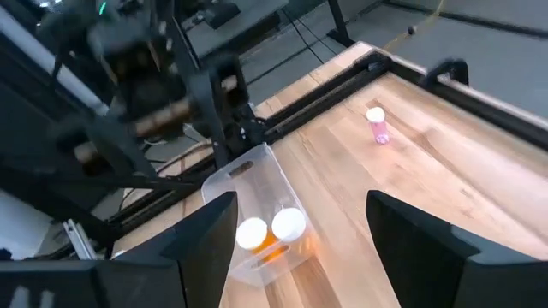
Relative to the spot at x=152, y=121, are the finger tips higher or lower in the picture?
Lower.
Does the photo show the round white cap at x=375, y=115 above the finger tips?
Yes.
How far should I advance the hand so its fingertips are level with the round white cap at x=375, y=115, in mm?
346 millimetres.
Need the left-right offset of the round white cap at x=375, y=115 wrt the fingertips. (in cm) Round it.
Right by 14 centimetres.
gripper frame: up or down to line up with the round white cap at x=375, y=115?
Down.
